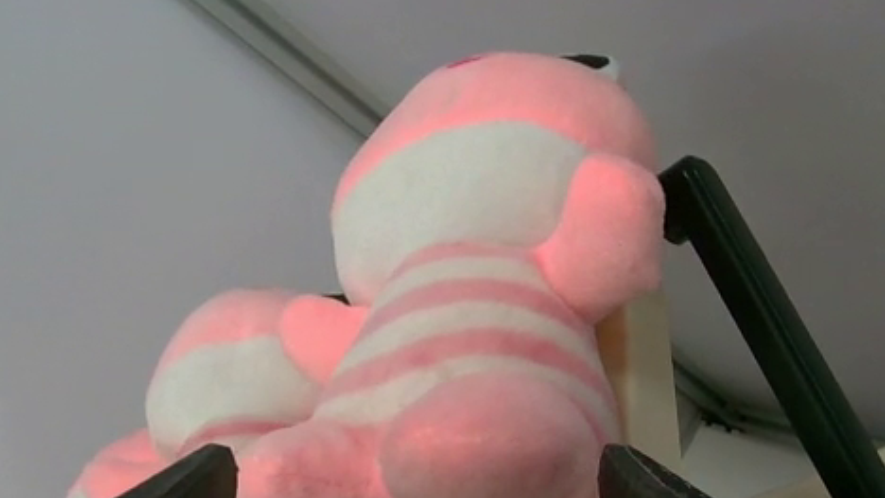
how far is the striped pink toy at (x=242, y=370) away from the gripper tips
Measure in cm.
About 17.3 cm from the striped pink toy at (x=242, y=370).

What lateral offset separates the pink plush toy at (x=500, y=205) from the gripper's fingertips (cm)?
2.1 cm to the right to line up with the pink plush toy at (x=500, y=205).

If the hand keeps moving straight where it points, how far until the fingertips are level with the pink plush toy at (x=500, y=205) (cm)?
That'd be 7.8 cm.

